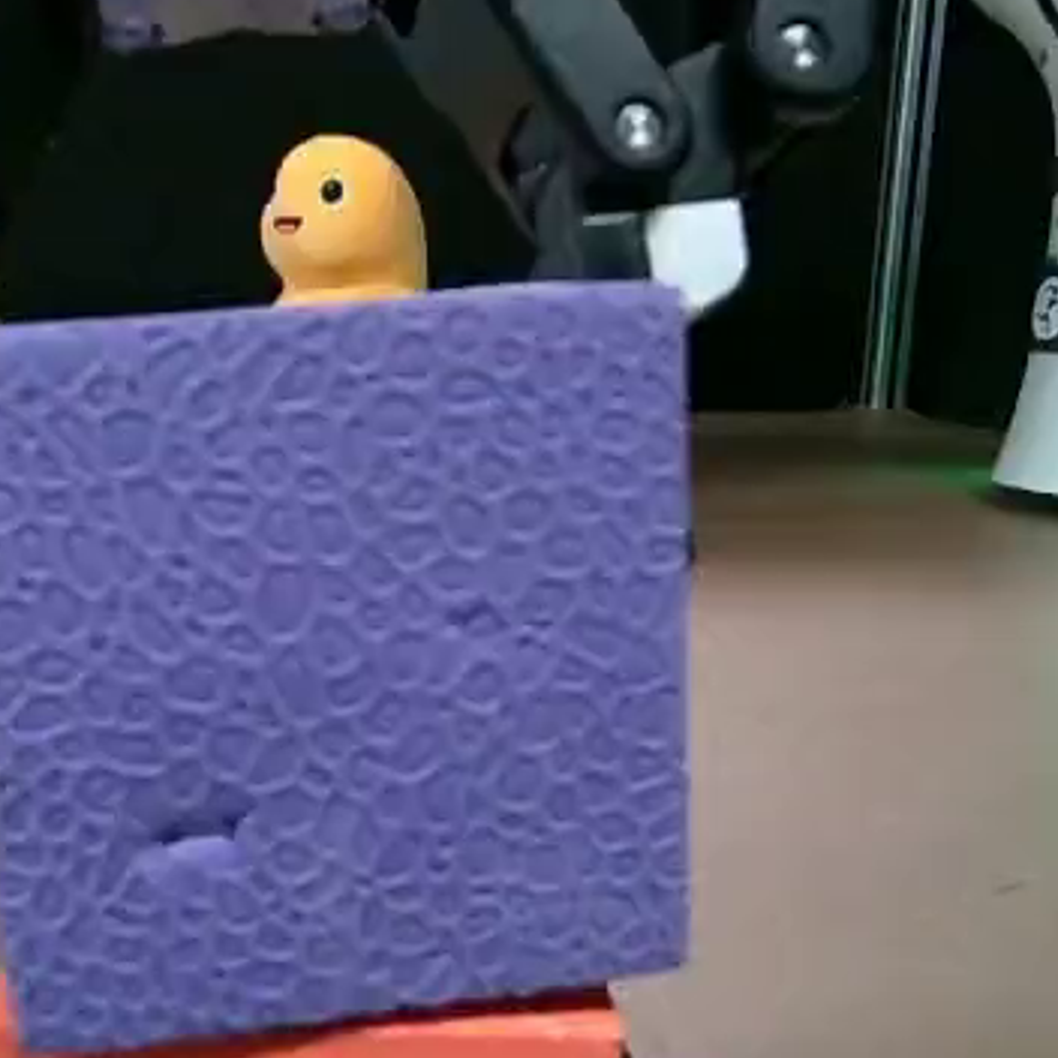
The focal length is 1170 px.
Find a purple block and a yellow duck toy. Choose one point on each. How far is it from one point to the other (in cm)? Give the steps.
Purple block: at (314, 587), depth ~ 8.3 cm
Yellow duck toy: at (341, 217), depth ~ 79.9 cm
Offset across the image ~ 27.4 cm
Depth offset = 79.9 - 8.3 = 71.6 cm
Distance = sqrt(offset across the image**2 + depth offset**2) = sqrt(27.4**2 + 71.6**2) = 76.7 cm
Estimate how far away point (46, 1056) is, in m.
0.10
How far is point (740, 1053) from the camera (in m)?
0.20
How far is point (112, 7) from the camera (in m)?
0.12
